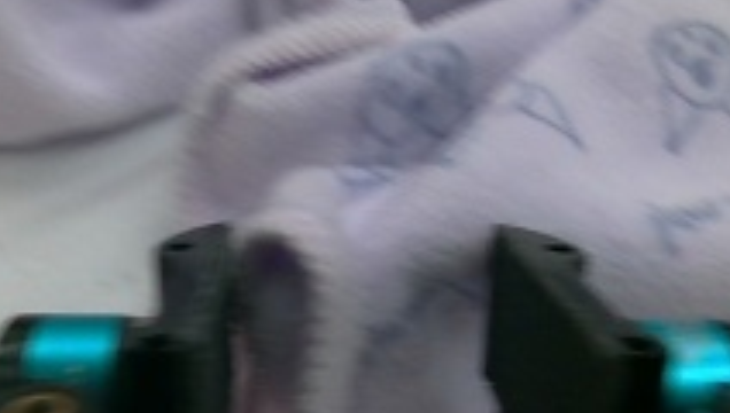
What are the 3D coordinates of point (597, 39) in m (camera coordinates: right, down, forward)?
(0.041, -0.030, 0.142)

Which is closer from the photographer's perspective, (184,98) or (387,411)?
(387,411)

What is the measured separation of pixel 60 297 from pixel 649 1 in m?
0.126

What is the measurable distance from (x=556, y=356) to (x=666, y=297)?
0.037 metres

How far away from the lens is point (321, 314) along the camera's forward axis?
92 millimetres

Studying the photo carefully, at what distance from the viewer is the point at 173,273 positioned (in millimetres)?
86

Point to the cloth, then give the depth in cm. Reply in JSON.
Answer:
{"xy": [631, 98], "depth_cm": 13.6}

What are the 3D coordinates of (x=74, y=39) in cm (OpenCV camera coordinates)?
(-5.7, -3.3, 14.4)

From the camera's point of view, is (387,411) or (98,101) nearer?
(387,411)

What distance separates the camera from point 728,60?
0.149 m

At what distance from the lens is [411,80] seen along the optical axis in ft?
0.417

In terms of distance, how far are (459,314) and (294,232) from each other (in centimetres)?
2.8

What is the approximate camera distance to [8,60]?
0.439 feet

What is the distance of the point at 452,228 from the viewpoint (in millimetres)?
106

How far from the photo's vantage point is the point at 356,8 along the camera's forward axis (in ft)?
0.473

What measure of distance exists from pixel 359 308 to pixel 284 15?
81 millimetres

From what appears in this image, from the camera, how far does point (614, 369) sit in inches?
2.86

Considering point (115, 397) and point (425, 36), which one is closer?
point (115, 397)
